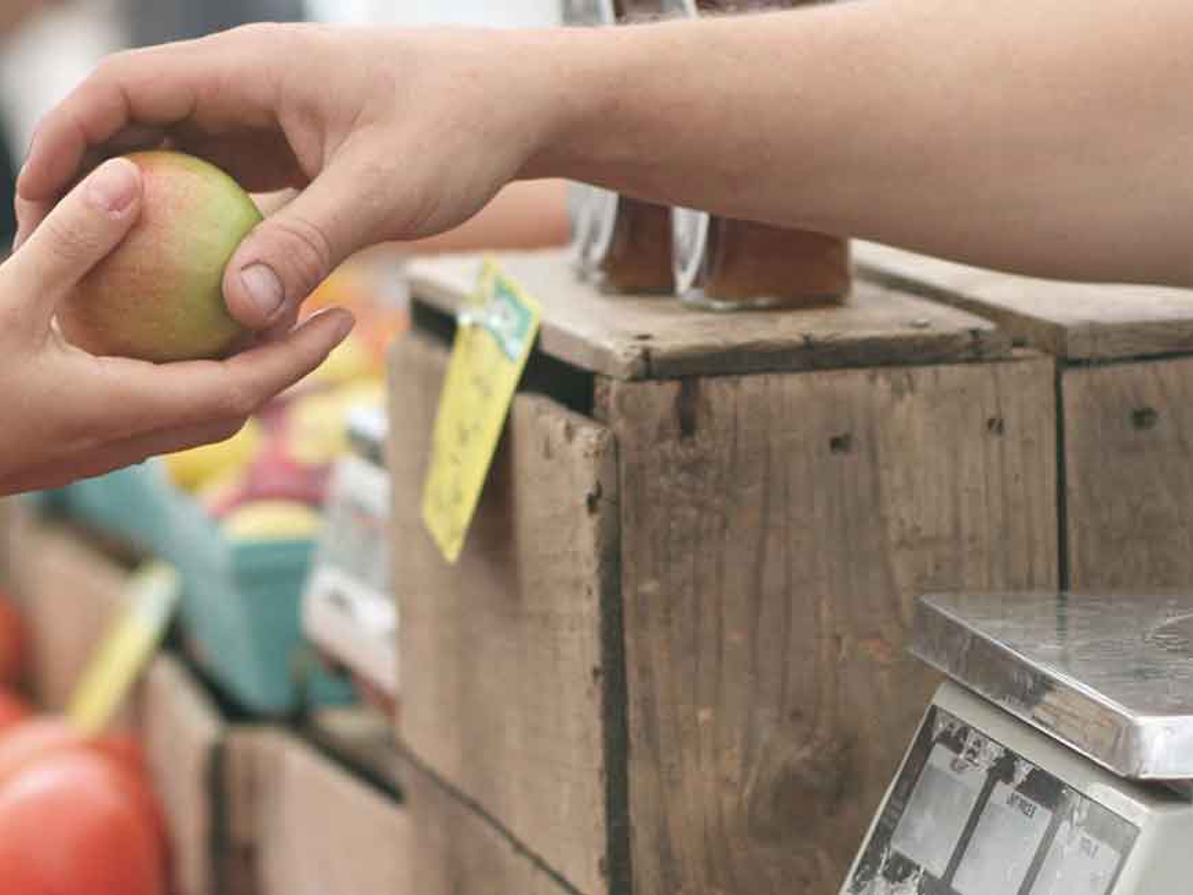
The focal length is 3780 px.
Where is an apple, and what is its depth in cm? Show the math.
Location: (167, 267)
Edges: (120, 354), (216, 168)
Apparent span = √((216 − 120)² + (354 − 168)²) = 209 px
Physical span ≈ 7.0 cm
Distance from the camera = focal length × physical span / apparent span = 3780 × 7.0 / 209 = 126.6 cm
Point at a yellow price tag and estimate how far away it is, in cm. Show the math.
Location: (475, 401)
Edges: (444, 561), (504, 273)
Apparent span = √((504 − 444)² + (561 − 273)²) = 294 px
Physical span ≈ 11.0 cm
Distance from the camera = focal length × physical span / apparent span = 3780 × 11.0 / 294 = 141.4 cm
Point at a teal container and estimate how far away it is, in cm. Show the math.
Location: (216, 590)
Edges: (104, 477), (329, 705)
Apparent span = √((329 − 104)² + (705 − 477)²) = 320 px
Physical span ≈ 16.2 cm
Distance from the camera = focal length × physical span / apparent span = 3780 × 16.2 / 320 = 191.4 cm
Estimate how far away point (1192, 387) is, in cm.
134.0
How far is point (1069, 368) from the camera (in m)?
1.337
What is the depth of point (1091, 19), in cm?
131.3
